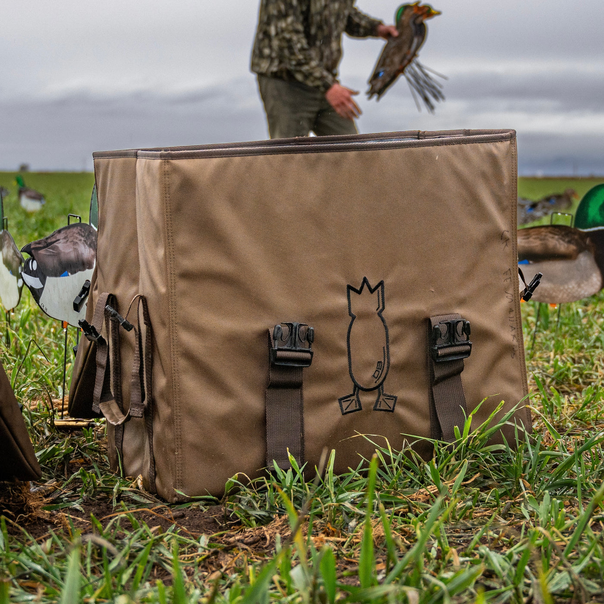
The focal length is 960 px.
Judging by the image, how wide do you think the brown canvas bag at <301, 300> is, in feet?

Approx. 1.6 ft

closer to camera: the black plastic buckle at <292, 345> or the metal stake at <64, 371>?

The black plastic buckle

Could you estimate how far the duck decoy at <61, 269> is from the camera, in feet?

Approx. 5.4 ft

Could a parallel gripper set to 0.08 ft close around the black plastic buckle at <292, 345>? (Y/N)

N

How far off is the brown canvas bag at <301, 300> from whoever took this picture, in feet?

Approx. 4.6 ft

